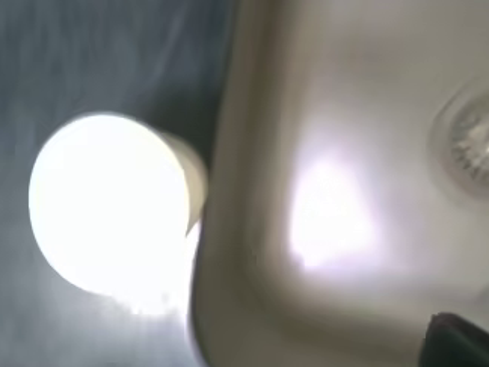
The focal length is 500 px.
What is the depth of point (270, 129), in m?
0.276
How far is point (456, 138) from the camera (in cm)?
25.3
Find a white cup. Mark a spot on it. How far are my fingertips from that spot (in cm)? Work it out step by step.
Where the fingertips would meet: at (183, 331), depth ≈ 9.7 cm
White cup: at (112, 200), depth ≈ 19.4 cm
Ahead = object depth - fingertip depth = 19.4 - 9.7 = 9.7 cm
Right of the fingertips ≈ -2.8 cm
Down from the fingertips ≈ -1.7 cm
Total distance = √(ahead² + right² + down²) = √(9.7² + (-2.8)² + (-1.7)²) = 10.2 cm
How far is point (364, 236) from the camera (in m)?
0.268
